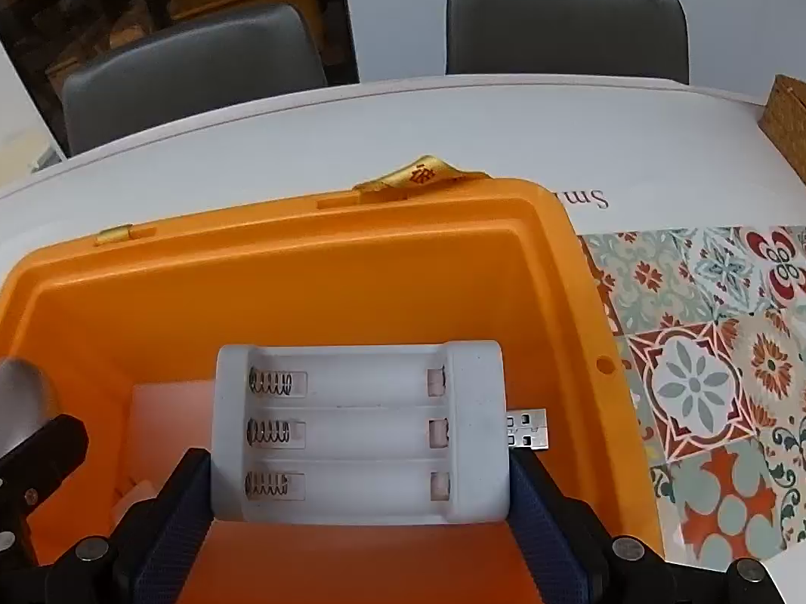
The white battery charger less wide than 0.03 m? No.
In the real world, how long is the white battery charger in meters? My estimate is 0.08 m.
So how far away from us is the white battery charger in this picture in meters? It's 0.12 m away.
